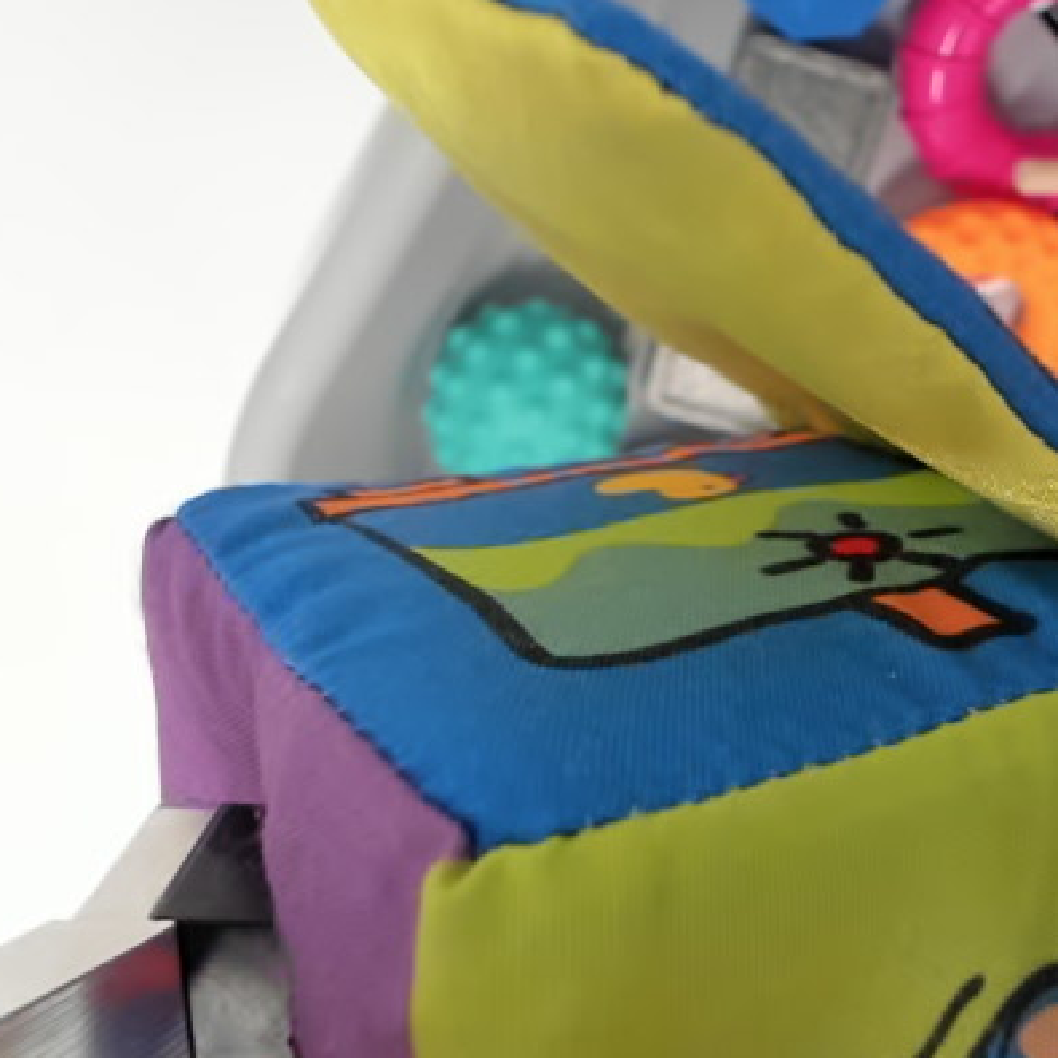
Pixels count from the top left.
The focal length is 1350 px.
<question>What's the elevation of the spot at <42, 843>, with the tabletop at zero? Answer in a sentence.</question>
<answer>Its height is 0.0 centimetres.</answer>
